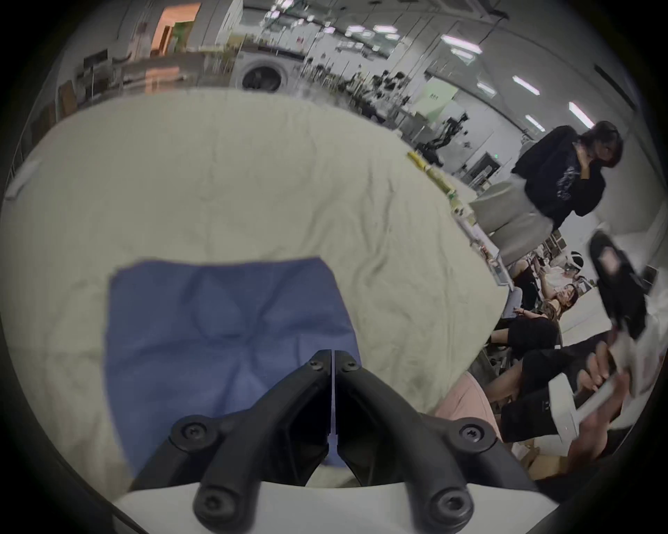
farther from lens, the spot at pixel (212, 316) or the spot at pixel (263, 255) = spot at pixel (263, 255)
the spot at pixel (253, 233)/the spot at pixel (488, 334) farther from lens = spot at pixel (488, 334)
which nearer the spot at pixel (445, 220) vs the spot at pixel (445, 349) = spot at pixel (445, 349)
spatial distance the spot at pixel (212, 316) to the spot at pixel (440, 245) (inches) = 17.9
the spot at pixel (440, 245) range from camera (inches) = 16.4
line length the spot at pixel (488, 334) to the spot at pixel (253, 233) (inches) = 19.6
